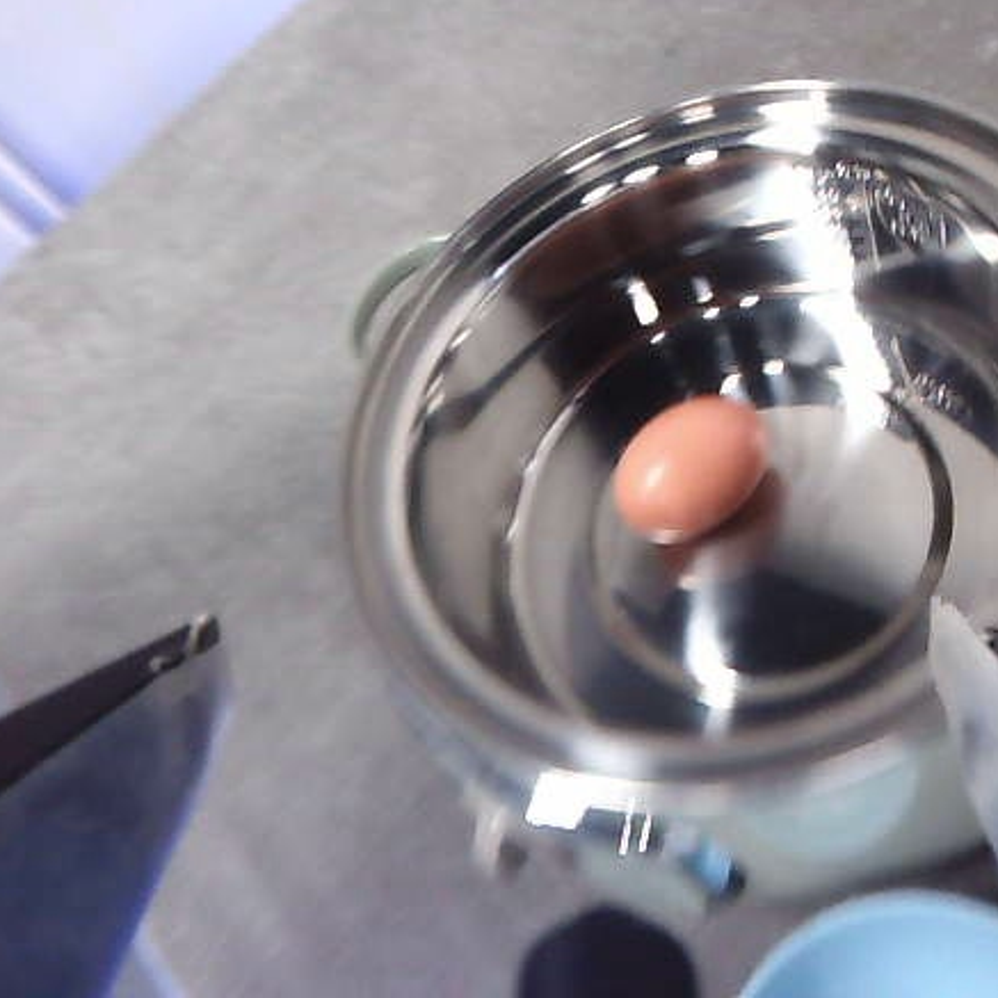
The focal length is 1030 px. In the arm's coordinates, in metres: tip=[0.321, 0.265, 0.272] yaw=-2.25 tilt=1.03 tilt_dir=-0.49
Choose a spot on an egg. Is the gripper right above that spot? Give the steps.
Egg: pixel (688, 471)
Spot straight below the gripper: (802, 945)
Gap right in the picture ~ -0.016 m
Gap up in the picture ~ 0.138 m
Picture right, in the arm's axes = (cos(yaw), sin(yaw)) = (cos(-2.25), sin(-2.25)) = (-0.628, -0.778)
Picture up, in the arm's axes = (-sin(yaw), cos(yaw)) = (0.778, -0.628)
Move = gap right * picture right + gap up * picture up = -0.016 * (-0.628, -0.778) + 0.138 * (0.778, -0.628) = (0.117, -0.074) m
Target = tip + move = (0.321, 0.265) + (0.117, -0.074) = (0.438, 0.191) m
Distance to move = sqrt(0.117**2 + (-0.074)**2) = 0.138 m
Lined up (within 0.02 m)? 0.138 >= 0.02, so no
